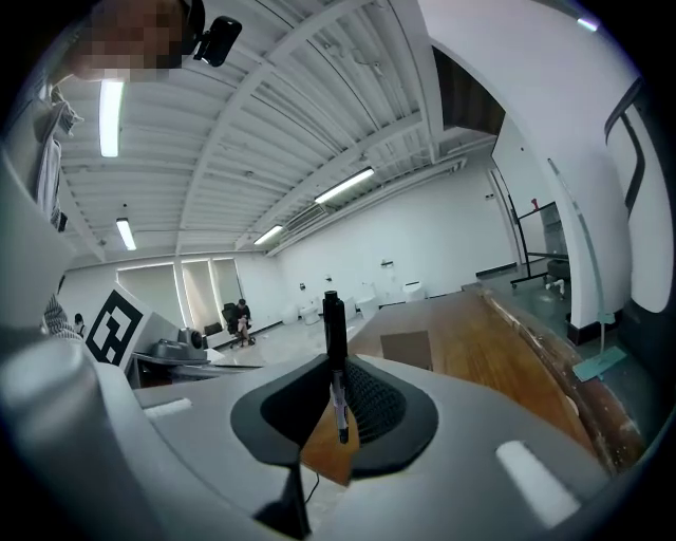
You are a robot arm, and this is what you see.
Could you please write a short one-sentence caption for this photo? A wrist-camera view of a gripper at work in a bright, white room with a wooden table.
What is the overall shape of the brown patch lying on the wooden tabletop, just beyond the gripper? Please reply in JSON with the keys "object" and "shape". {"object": "brown patch on the tabletop", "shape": "rectangular"}
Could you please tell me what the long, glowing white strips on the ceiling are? Ceiling lights
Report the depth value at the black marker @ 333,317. Somewhere near 0.09 meters.
